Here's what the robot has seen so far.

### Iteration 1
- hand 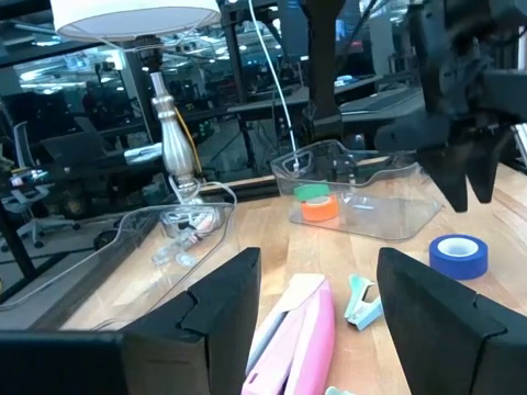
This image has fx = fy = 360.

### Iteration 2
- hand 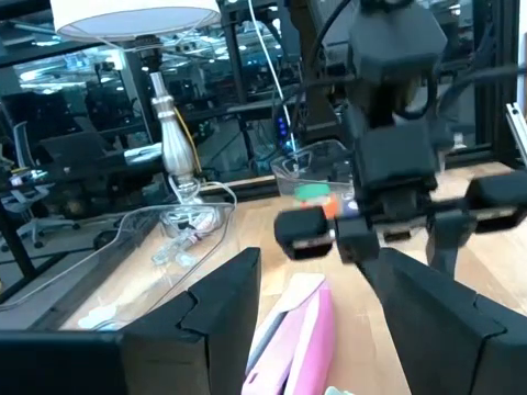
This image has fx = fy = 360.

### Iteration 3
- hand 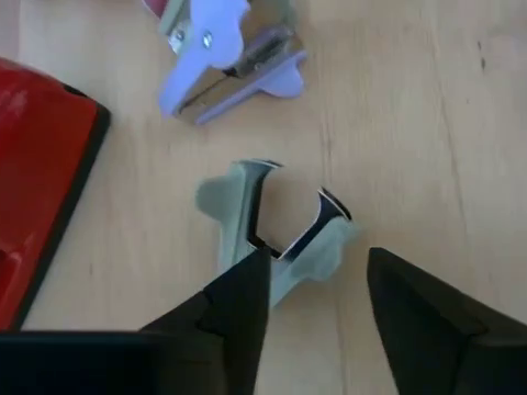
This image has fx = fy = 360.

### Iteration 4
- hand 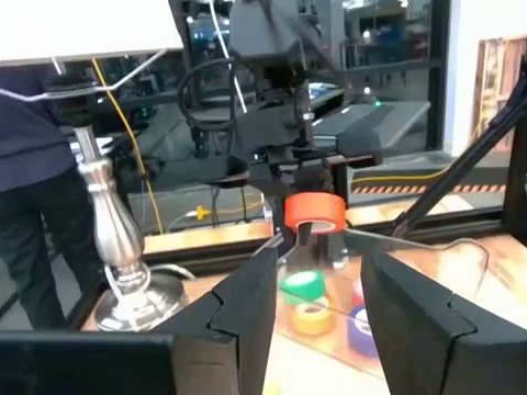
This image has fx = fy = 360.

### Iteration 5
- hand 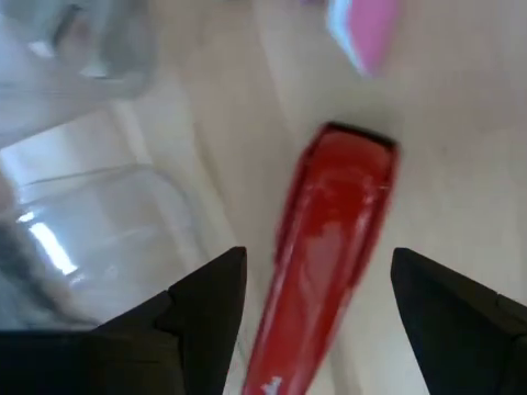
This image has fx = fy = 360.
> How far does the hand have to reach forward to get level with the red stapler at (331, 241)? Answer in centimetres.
approx. 2.9 centimeters
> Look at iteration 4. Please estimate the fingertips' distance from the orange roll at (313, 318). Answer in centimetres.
approx. 37.2 centimeters
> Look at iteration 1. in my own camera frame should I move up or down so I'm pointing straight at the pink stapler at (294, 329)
down
